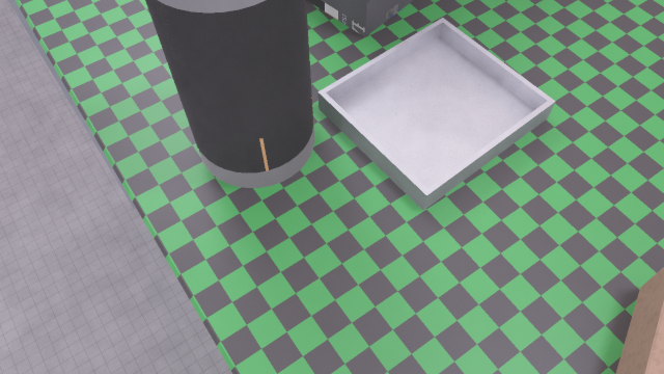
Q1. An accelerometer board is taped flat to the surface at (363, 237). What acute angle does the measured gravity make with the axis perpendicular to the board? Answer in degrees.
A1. 0

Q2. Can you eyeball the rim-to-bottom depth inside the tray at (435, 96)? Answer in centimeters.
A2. 1.2

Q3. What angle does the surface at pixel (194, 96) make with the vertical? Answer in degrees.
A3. 0

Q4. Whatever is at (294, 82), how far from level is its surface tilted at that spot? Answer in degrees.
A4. 90

